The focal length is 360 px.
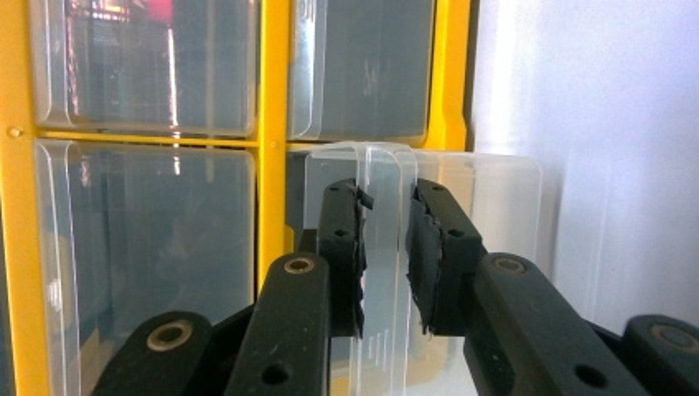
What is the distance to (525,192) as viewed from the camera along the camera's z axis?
0.529 feet

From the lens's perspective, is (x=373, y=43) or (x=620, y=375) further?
(x=373, y=43)

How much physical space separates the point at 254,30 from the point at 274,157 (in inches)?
2.28

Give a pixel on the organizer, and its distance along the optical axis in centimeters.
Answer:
(272, 149), 16.6 centimeters

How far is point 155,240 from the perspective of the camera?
0.157 meters

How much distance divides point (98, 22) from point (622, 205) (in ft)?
0.699

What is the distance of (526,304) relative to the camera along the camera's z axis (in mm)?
62

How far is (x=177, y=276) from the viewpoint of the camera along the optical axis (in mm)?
162

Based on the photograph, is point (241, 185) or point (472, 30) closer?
point (241, 185)

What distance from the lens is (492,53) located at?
191mm

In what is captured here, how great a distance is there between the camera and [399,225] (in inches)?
3.71

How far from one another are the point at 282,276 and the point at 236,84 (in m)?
0.120

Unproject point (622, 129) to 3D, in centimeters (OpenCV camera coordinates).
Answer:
(10.2, -2.6, 13.3)

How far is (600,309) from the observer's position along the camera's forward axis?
14.1 cm

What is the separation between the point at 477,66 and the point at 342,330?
0.572 feet

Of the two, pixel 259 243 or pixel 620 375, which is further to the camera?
pixel 259 243

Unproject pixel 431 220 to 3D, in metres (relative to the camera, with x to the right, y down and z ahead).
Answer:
(0.019, 0.005, 0.084)

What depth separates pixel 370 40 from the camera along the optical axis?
18.2 centimetres
